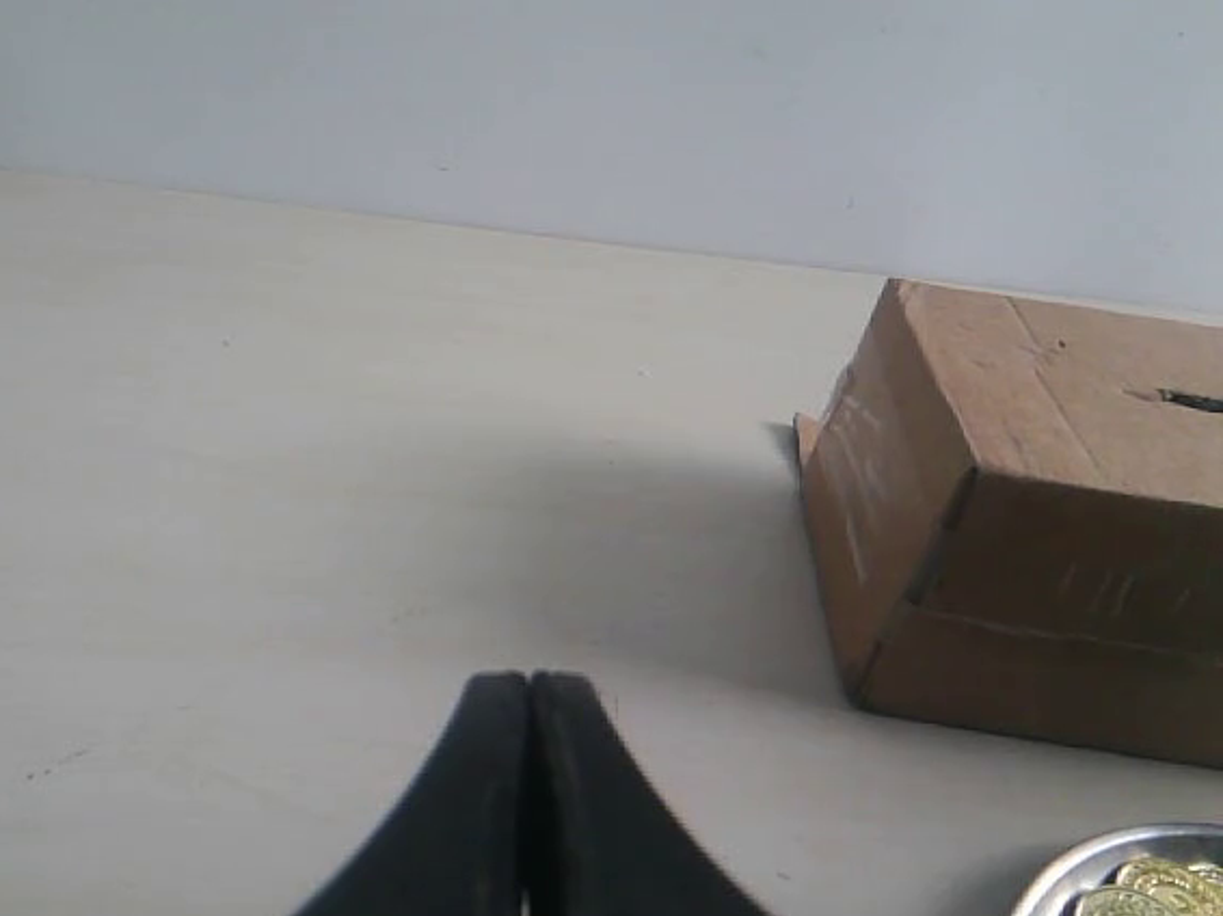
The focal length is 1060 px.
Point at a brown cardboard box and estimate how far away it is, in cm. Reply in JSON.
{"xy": [1014, 463], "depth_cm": 31.2}
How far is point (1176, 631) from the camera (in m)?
0.334
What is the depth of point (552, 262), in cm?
64.0
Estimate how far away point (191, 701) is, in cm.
33.8
